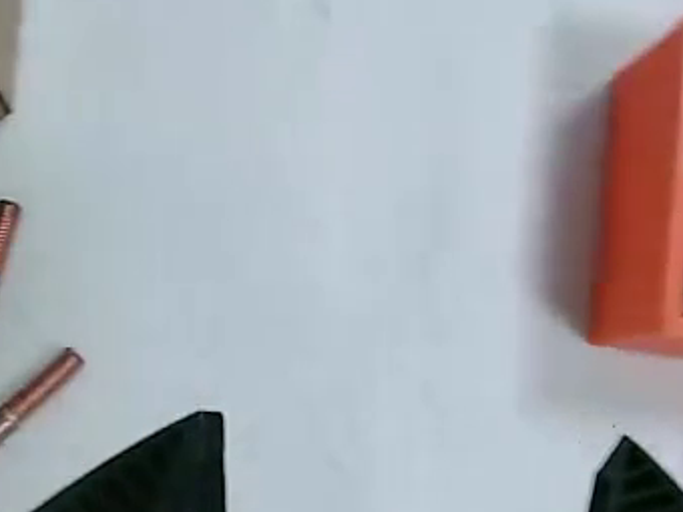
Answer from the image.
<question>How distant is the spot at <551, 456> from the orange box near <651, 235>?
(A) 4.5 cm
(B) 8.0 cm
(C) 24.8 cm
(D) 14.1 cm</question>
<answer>(B) 8.0 cm</answer>
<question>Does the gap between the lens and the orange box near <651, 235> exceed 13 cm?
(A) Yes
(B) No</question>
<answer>(A) Yes</answer>
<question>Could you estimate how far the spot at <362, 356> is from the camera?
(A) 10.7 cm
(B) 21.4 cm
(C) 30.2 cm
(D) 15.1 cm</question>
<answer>(C) 30.2 cm</answer>
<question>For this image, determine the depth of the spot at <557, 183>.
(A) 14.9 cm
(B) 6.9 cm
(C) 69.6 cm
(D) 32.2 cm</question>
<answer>(D) 32.2 cm</answer>
